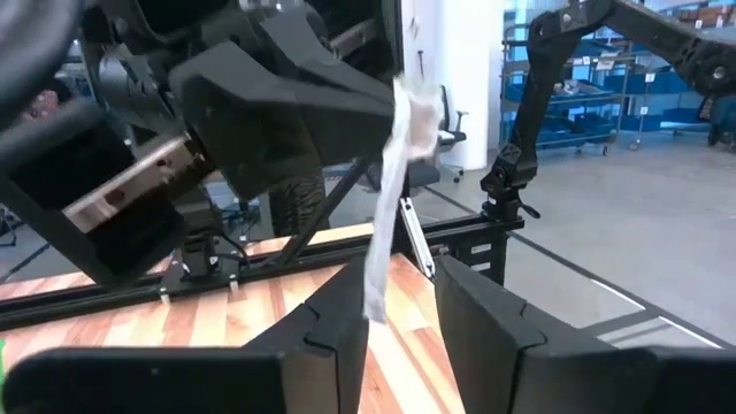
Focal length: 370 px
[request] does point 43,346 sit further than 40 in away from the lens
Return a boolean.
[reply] false
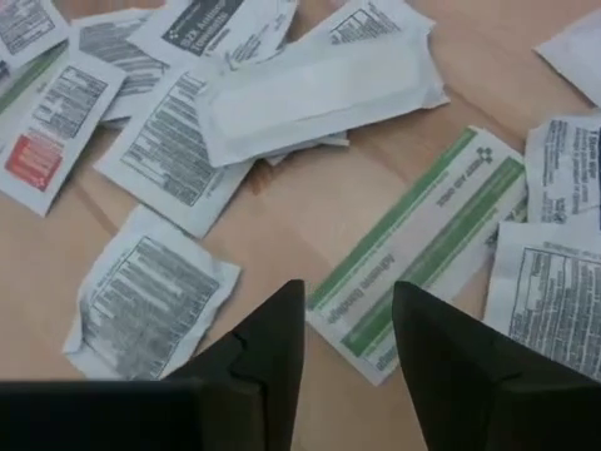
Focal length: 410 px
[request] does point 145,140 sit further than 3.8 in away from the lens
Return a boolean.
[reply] true
